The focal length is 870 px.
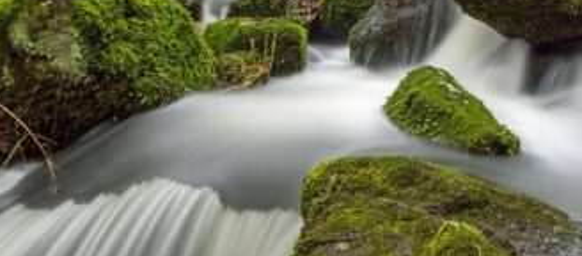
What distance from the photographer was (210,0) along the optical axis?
1211 cm

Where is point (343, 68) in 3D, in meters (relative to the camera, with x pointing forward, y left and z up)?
(10.23, -0.62, 0.70)

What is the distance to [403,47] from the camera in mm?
10253

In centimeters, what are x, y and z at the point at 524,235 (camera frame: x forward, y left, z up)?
(483, -131, -60)

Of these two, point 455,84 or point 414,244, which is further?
point 455,84

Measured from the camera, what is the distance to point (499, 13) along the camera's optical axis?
350 inches

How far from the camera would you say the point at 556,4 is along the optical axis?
28.2 feet

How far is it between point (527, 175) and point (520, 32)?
8.84 ft

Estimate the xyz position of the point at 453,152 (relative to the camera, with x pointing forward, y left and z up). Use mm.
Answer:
(7065, -1328, -197)

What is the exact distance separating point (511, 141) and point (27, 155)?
413 centimetres

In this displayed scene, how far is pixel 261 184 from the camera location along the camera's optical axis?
6.63m

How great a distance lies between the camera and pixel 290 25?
963cm

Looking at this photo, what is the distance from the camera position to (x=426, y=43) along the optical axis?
1025 centimetres

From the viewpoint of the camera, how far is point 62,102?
7.41 metres

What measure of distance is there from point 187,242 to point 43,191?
1564 mm

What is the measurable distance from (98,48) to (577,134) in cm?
449

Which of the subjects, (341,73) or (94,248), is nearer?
(94,248)

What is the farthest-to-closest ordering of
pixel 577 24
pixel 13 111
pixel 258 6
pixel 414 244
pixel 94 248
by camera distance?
pixel 258 6 > pixel 577 24 > pixel 13 111 > pixel 94 248 > pixel 414 244

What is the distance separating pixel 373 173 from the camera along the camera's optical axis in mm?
5327

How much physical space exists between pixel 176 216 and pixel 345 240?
2.04 meters

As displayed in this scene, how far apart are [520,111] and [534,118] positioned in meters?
0.28

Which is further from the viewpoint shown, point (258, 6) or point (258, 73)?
point (258, 6)

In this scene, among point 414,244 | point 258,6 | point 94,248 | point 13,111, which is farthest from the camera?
point 258,6
